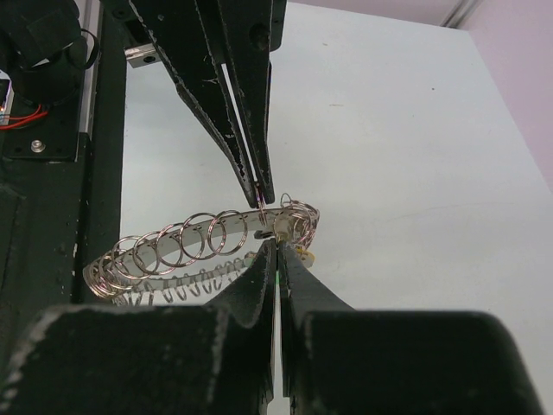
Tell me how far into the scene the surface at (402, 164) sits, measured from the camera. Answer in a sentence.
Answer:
Its depth is about 529 mm.
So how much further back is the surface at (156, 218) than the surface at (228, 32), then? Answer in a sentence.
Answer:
The surface at (156, 218) is 270 mm farther back.
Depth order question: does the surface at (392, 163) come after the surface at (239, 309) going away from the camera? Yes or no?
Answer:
Yes
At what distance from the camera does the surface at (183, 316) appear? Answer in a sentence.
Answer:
That's 34 mm.
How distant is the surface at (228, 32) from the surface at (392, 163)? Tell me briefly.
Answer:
447 mm
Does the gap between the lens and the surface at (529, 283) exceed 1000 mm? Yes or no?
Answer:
No
